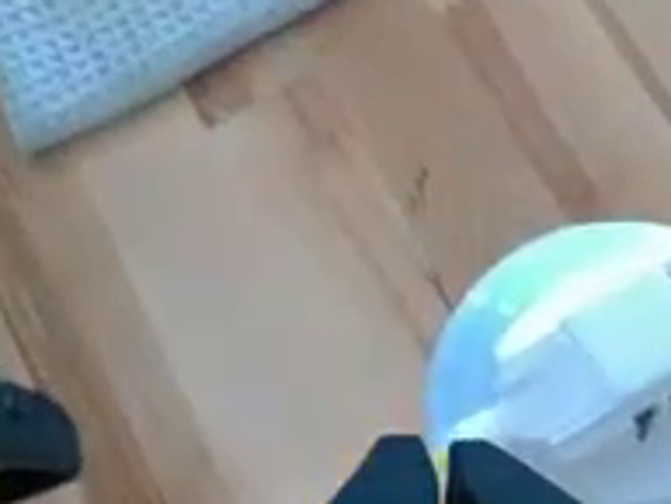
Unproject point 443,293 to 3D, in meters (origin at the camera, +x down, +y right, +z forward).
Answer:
(0.014, 0.034, 0.360)

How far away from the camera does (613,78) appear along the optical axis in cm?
37.4

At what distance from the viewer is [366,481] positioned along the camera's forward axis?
92mm

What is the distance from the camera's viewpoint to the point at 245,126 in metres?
0.40

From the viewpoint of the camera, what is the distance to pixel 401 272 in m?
0.37

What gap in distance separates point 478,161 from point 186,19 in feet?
0.41

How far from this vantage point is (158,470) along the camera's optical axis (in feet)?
1.18

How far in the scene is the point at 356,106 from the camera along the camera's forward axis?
39.1 cm

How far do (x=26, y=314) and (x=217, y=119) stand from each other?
3.74 inches

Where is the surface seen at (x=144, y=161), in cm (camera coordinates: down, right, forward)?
(-3.2, -6.8, 40.1)

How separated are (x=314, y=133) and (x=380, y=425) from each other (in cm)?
10.5

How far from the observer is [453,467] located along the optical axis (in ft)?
0.32

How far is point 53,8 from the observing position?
1.432ft

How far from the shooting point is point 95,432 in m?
0.37

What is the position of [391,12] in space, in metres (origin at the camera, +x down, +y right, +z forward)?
(-0.084, 0.020, 0.401)
